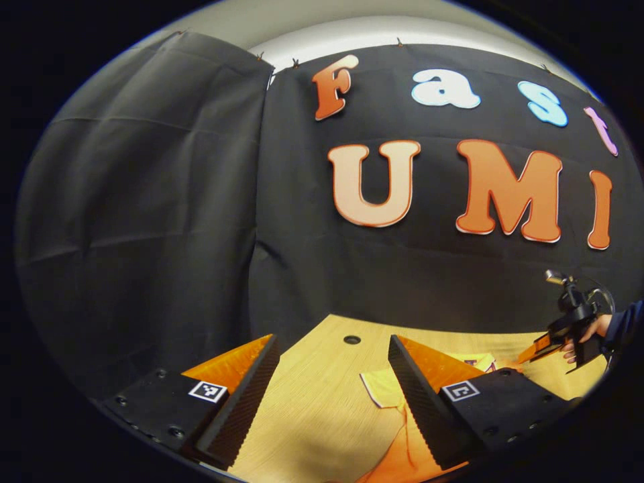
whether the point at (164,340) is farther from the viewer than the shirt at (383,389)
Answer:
Yep.
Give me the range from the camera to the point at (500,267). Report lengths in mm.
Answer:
523 millimeters.
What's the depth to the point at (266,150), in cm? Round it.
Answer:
93 centimeters.
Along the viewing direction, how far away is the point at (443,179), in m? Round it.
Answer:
0.58 meters.
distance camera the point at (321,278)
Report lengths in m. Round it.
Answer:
0.86 meters.
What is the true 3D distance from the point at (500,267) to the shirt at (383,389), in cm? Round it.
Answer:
56 centimeters.
